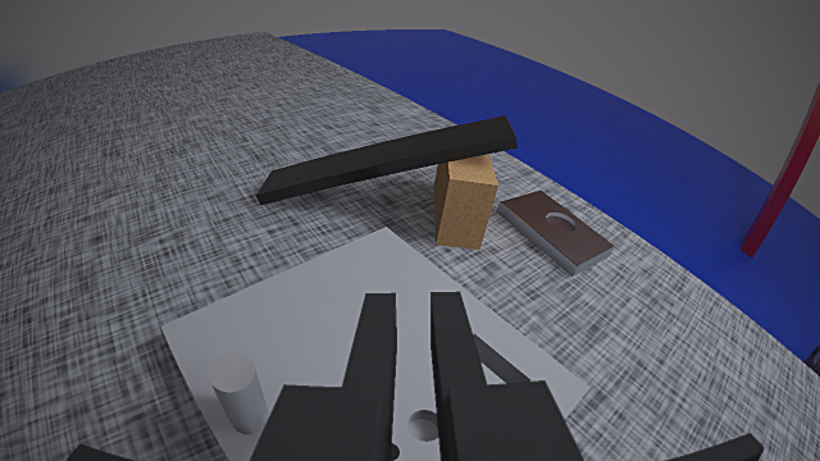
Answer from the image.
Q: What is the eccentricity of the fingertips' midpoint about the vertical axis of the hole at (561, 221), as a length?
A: 241 millimetres
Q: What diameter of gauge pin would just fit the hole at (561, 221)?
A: 30 millimetres
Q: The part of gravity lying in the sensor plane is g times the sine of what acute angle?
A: 53 deg
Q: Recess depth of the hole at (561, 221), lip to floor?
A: 4 millimetres
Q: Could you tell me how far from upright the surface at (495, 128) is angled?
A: 68 deg
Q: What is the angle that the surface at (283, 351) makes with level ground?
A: 0 deg
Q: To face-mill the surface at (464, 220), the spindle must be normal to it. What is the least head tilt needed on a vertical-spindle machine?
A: 90 deg
